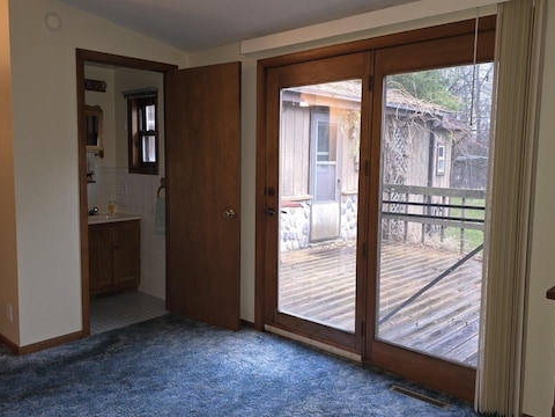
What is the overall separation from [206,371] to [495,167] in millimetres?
2099

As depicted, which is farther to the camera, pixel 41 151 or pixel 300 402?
pixel 41 151

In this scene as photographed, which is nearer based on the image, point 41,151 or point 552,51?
point 552,51

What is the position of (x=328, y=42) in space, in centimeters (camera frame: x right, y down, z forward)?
(34, -111, 328)

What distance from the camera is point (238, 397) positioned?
2.81m

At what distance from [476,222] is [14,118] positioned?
9.79ft

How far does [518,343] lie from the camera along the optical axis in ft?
8.35

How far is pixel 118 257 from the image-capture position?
472cm

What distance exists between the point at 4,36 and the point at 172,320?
2485 millimetres

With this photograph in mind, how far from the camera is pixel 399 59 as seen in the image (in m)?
2.99

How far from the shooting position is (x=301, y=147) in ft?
11.8

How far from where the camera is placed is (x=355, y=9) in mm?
3014

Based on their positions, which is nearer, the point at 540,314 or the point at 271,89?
the point at 540,314

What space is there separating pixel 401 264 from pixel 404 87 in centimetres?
110

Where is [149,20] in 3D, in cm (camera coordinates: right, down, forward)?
(-94, -138, 354)

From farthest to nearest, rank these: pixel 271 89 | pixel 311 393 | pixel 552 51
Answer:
pixel 271 89
pixel 311 393
pixel 552 51

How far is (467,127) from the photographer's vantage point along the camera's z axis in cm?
278

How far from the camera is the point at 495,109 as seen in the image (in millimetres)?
2534

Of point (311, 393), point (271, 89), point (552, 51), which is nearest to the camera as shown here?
point (552, 51)

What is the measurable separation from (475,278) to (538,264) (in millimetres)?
373

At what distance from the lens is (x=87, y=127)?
191 inches

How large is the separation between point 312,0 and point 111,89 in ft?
9.41

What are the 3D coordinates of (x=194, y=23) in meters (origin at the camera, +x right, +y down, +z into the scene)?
(-0.60, -1.33, 3.50)
